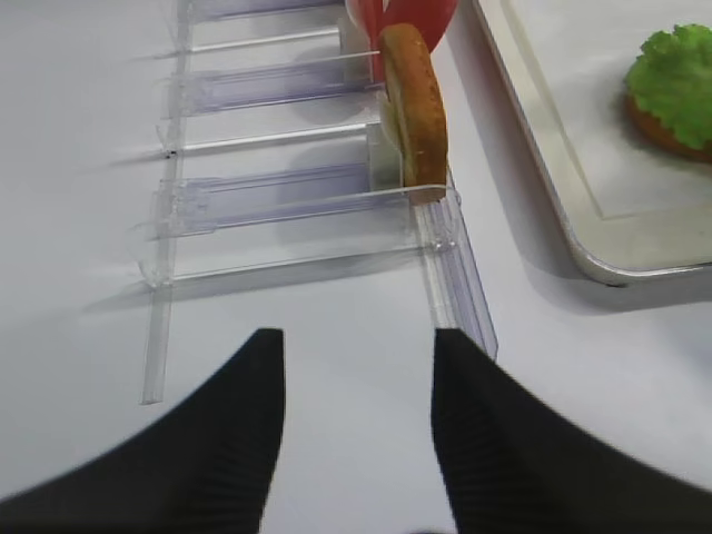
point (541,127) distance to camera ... 34.2 cm
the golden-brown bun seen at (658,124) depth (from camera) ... 31.2 cm
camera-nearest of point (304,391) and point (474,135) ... point (304,391)
